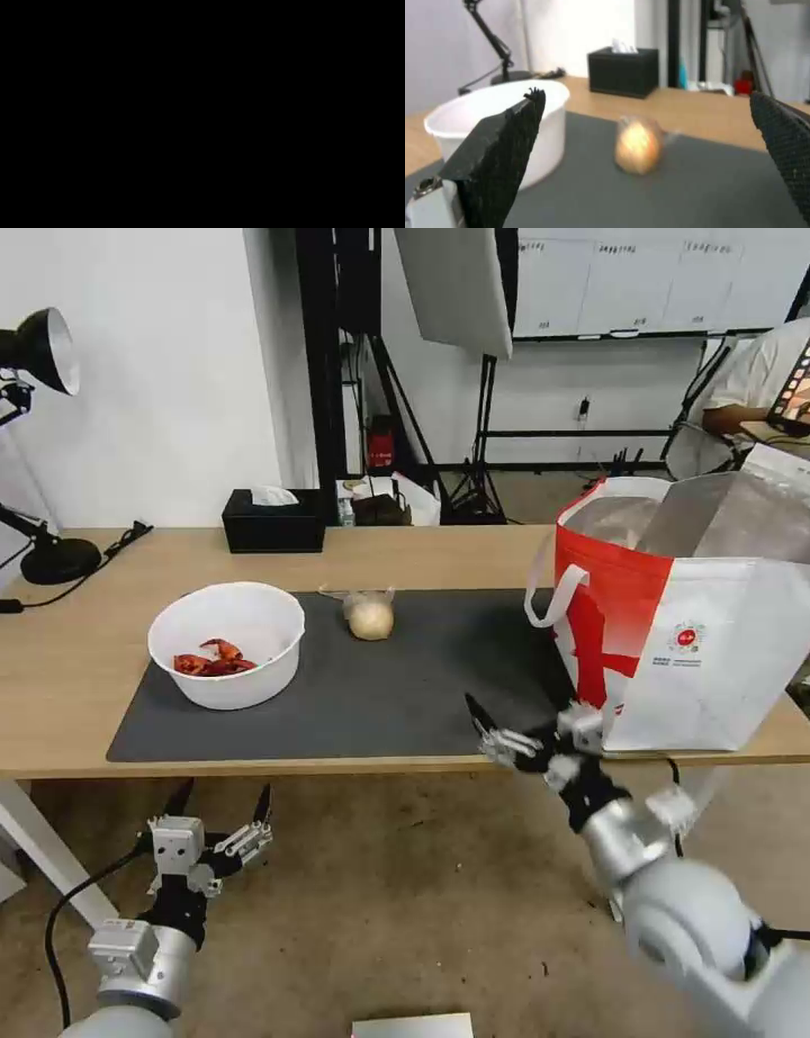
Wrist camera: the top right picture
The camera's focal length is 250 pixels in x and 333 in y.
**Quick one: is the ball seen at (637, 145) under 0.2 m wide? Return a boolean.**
True

